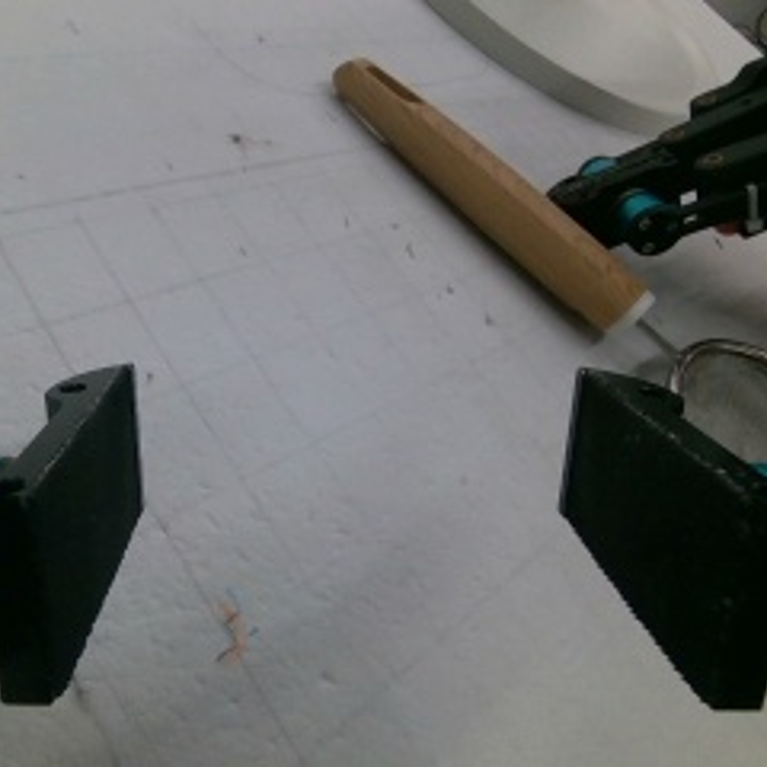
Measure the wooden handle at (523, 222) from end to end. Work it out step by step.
Actual size ≈ 12.3 cm
Endpoints: (344, 65), (635, 320)
Size in pixels = sqrt((635 - 344)^2 + (320 - 65)^2) = 387 px
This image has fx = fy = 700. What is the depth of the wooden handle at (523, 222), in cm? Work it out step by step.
Distance = focal length * actual size / size in pixels = 700 * 12.3 / 387 = 22.2 cm
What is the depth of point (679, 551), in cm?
7.8
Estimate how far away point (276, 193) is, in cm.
19.5
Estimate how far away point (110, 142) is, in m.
0.180
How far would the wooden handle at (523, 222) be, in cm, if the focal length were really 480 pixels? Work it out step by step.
Distance = focal length * actual size / size in pixels = 480 * 12.3 / 387 = 15.3 cm
